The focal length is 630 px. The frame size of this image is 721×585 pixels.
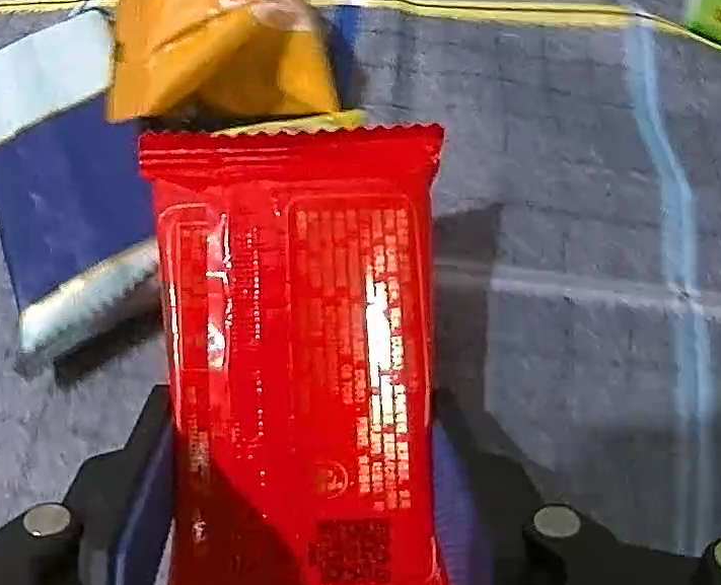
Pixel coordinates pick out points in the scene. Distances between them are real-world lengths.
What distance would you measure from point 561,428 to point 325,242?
6.9cm

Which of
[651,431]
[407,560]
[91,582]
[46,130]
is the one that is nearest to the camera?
[91,582]

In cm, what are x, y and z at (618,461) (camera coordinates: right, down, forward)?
(5.9, 3.9, 13.0)

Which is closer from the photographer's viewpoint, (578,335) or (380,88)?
(578,335)

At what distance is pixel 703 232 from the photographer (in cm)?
15.7

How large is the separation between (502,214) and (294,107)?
65 mm

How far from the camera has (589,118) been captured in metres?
0.18

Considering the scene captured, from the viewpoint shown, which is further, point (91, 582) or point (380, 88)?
point (380, 88)

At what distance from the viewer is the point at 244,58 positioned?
0.510ft

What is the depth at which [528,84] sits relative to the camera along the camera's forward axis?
183 mm

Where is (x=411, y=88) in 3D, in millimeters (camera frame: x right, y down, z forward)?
(16, -62, 182)

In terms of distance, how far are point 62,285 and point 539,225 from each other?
0.12 metres

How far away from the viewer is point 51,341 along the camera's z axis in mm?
129

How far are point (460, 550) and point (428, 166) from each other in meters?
0.07

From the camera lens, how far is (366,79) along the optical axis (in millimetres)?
184

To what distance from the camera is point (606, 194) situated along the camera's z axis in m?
0.16

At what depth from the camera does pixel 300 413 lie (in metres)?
0.10
